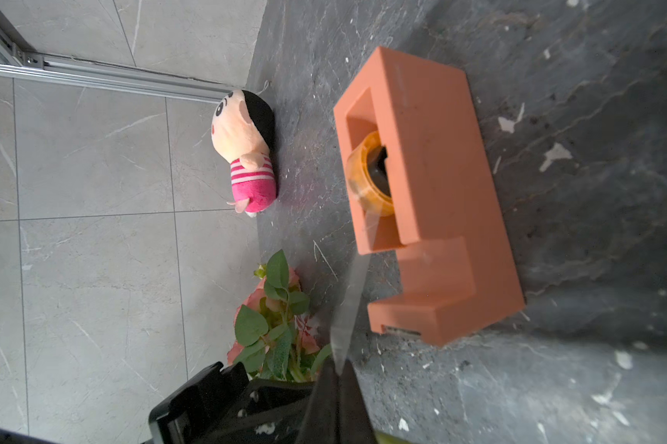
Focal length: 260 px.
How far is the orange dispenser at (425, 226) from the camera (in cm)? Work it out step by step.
Real size ≈ 11.0 cm
Edges: (380, 46), (454, 339)
Size in the image = sqrt((454 - 380)^2 + (339 - 46)^2) = 302 px
Distance = focal length * real size / size in the image = 260 * 11.0 / 302 = 9.5 cm
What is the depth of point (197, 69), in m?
0.599
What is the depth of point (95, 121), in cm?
55.7
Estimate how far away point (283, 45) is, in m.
0.373
